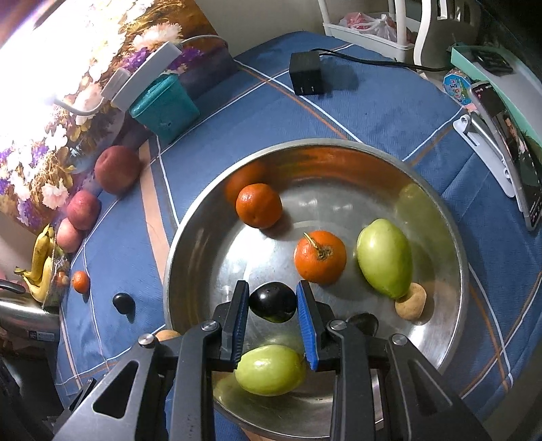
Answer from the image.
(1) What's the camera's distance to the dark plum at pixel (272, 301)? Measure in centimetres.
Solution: ~11.3 cm.
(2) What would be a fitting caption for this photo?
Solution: Robot gripper reaching over assorted fruit
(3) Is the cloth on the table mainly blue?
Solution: Yes, the cloth is mainly blue.
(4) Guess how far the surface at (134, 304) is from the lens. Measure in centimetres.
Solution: ~20.2 cm.
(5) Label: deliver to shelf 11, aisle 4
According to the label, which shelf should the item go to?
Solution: The item should go to shelf 11.
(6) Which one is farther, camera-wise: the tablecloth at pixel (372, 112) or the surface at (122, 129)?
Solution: The surface at (122, 129).
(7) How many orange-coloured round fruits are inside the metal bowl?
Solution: There are two orange-coloured round fruits in the metal bowl.
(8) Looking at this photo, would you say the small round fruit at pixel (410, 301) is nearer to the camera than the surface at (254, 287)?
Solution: Yep.
